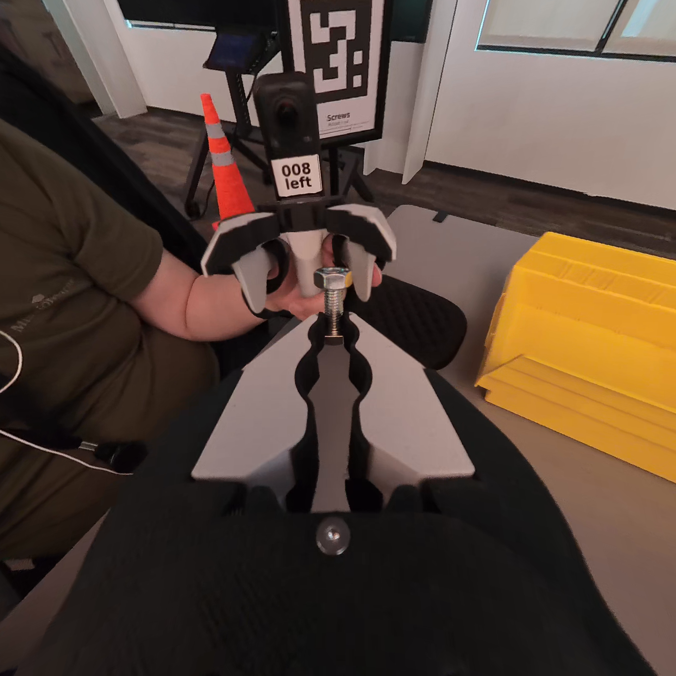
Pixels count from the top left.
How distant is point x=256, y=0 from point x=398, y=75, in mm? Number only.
1251
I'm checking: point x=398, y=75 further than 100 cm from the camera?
Yes
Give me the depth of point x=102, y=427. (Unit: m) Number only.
0.309
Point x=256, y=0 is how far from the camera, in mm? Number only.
1133
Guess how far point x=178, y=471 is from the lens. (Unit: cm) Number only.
6.5
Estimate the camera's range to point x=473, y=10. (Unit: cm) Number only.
180.4
